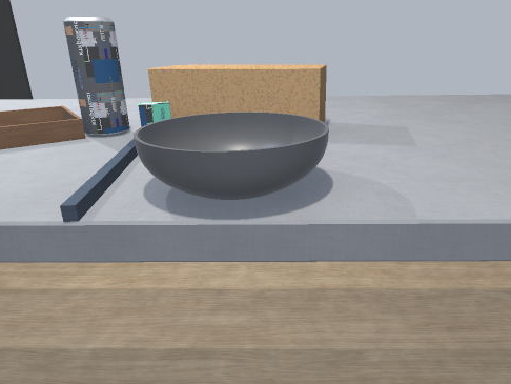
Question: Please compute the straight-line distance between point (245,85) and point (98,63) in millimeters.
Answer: 168 mm

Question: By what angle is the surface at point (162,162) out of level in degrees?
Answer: 82°

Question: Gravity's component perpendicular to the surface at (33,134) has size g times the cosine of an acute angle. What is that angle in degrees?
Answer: 90°

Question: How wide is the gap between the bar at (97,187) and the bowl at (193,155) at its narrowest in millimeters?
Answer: 33 mm

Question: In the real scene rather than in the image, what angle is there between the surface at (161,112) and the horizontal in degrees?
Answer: 90°

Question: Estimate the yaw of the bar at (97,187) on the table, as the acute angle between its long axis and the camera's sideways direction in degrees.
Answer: 87°

